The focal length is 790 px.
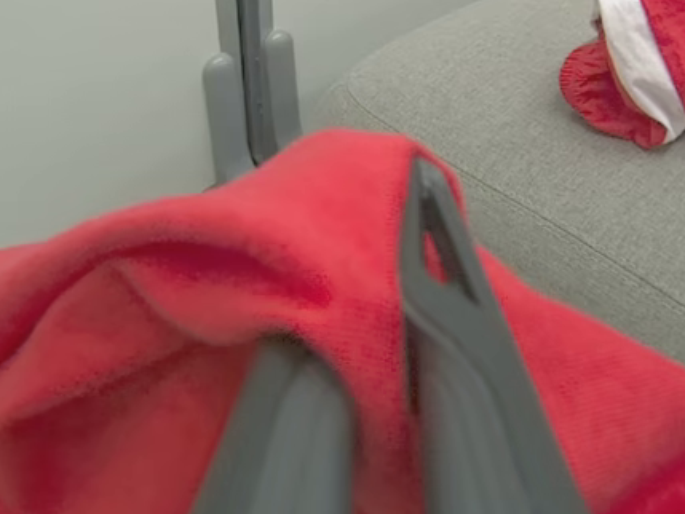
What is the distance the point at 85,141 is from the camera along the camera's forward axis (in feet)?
2.464

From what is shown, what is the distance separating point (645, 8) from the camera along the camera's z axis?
42.9 cm

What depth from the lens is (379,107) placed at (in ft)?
1.825

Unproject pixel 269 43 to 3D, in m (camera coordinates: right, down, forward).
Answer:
(-0.081, -0.234, 0.839)

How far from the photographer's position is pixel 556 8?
617mm

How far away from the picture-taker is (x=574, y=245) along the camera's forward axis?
1.469ft

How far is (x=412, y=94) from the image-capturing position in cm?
55.1

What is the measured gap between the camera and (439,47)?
59.2 cm

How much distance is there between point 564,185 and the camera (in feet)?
1.527

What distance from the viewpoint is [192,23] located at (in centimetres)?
76.2
